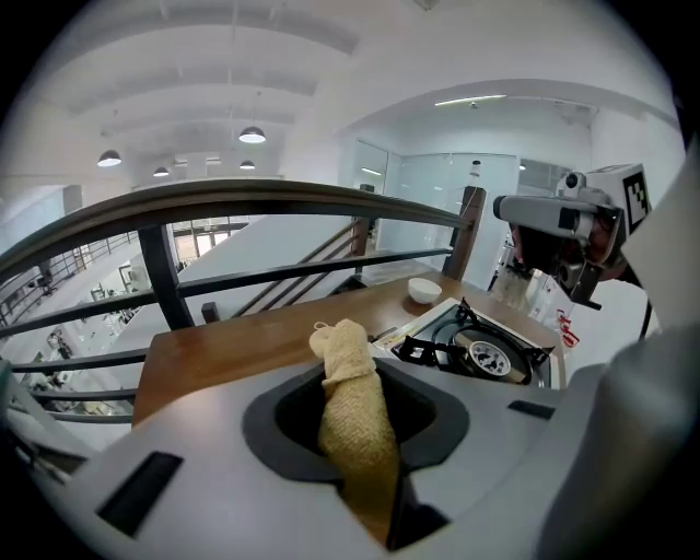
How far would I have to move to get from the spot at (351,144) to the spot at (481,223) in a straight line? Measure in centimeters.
275.2
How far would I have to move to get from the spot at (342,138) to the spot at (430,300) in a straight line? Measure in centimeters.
332.1
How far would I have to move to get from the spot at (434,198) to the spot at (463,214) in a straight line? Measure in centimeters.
236.9
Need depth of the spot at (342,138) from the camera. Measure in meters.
2.452
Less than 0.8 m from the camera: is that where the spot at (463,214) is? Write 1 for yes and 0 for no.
0
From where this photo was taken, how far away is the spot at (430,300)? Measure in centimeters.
42.9
